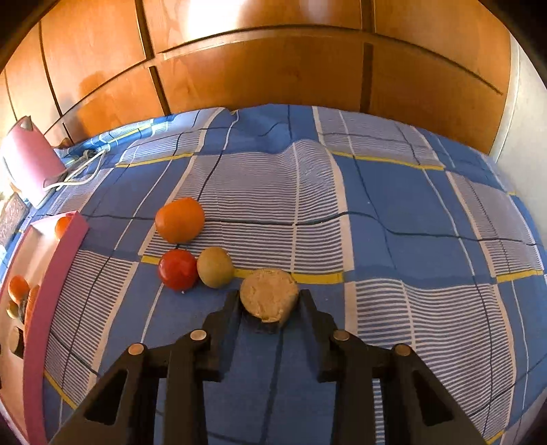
[request] Is it more than 8 centimeters from the camera to the red tomato near (177, 268)?
[reply] yes
[request] Is it more than 5 centimeters from the camera to the pale beige crumbly disc near (268, 299)?
[reply] yes
[request] Is it more than 20 centimeters from the camera to the blue checked bedspread near (393, 239)?
[reply] no
